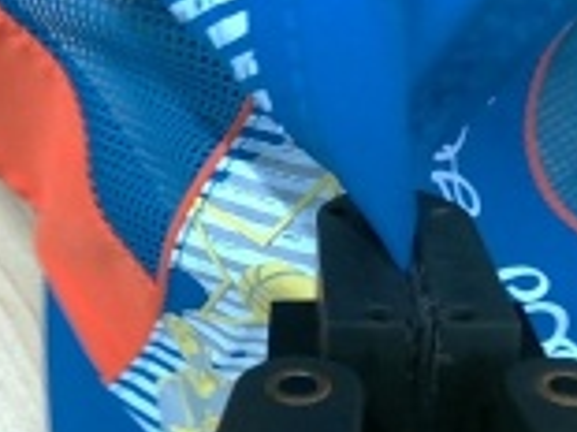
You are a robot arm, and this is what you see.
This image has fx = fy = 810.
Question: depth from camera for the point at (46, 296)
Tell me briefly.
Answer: Relative to the camera, the point at (46, 296) sits at a depth of 0.202 m.

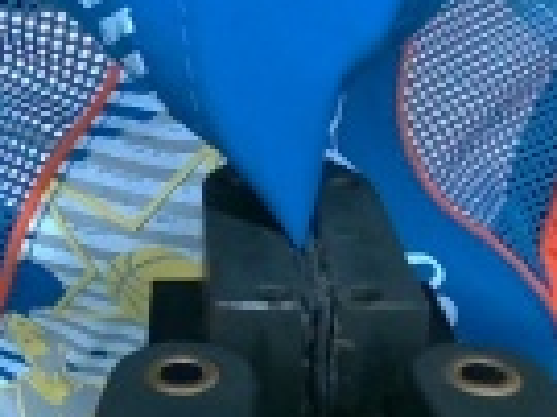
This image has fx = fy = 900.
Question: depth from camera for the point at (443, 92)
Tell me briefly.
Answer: Relative to the camera, the point at (443, 92) sits at a depth of 0.129 m.

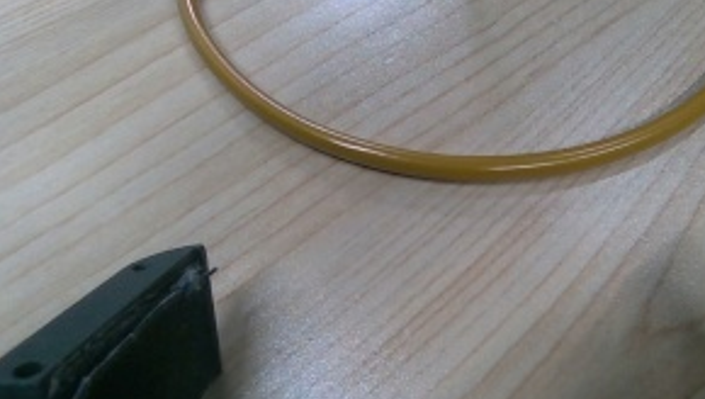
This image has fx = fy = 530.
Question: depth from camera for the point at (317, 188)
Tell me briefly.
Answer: Relative to the camera, the point at (317, 188) sits at a depth of 0.115 m.

